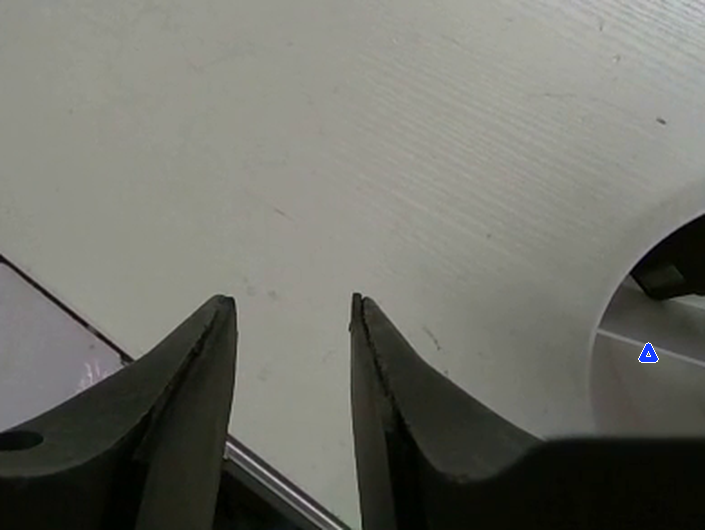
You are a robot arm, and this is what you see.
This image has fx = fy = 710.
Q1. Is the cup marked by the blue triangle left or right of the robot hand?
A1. Hmm, right.

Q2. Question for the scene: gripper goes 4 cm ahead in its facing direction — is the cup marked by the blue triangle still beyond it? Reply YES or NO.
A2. YES

